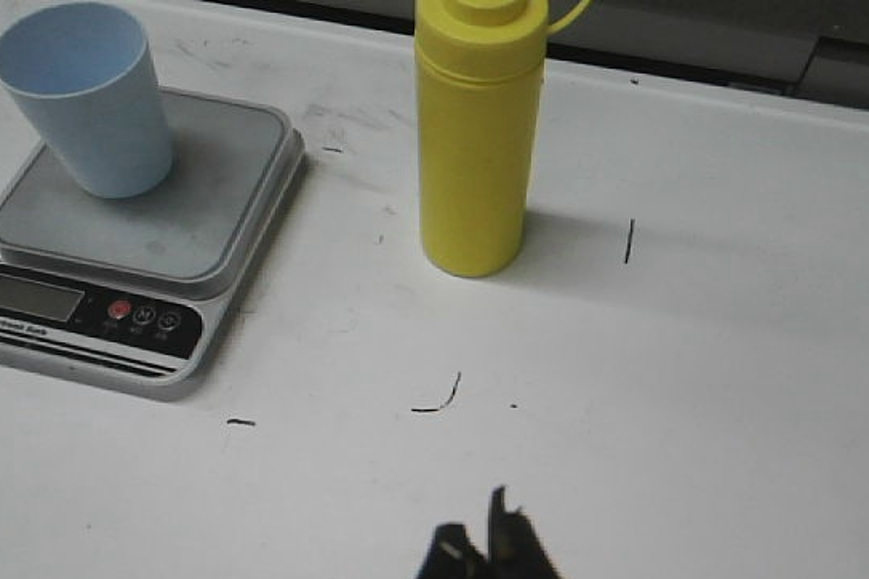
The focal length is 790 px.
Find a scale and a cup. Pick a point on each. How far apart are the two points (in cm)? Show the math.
Scale: pixel (114, 295), depth ≈ 44.2 cm
Cup: pixel (71, 63), depth ≈ 43.2 cm
Offset in the image plane ≈ 12.7 cm
Depth offset = 44.2 − 43.2 = 1.0 cm
Straight-line distance = √(offset in the image plane² + depth offset²) = √(12.7² + 1.0²) = 12.7 cm
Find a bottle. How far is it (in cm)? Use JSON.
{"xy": [480, 48], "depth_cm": 35.1}
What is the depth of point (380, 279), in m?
0.484
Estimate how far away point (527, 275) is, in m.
0.491
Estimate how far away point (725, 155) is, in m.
0.554
